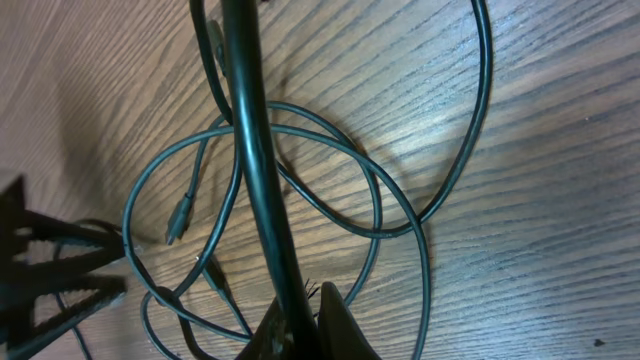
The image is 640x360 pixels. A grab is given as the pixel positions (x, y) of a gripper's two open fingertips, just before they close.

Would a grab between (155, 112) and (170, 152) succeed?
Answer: No

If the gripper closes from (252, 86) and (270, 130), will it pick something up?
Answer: No

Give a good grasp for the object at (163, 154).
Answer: [[189, 121], [204, 160]]

